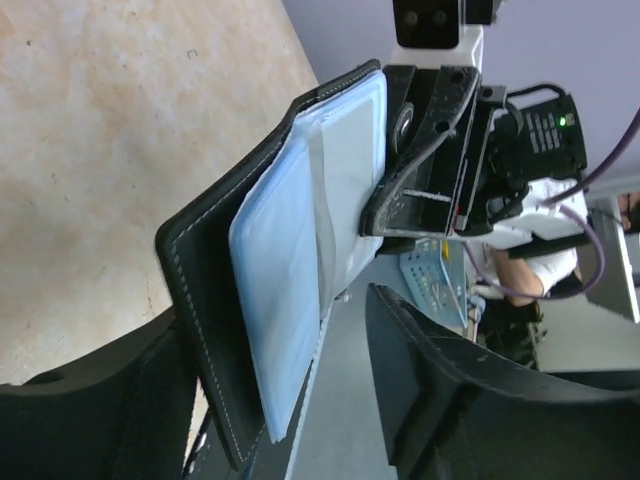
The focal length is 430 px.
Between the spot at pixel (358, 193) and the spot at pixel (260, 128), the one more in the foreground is the spot at pixel (358, 193).
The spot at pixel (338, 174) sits 0.180 m from the camera.
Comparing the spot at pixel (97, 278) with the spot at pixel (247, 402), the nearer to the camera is the spot at pixel (247, 402).
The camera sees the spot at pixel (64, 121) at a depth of 0.258 m.
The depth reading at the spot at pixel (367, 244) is 0.227 m.
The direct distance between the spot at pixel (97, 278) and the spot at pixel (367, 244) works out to 0.168 m.
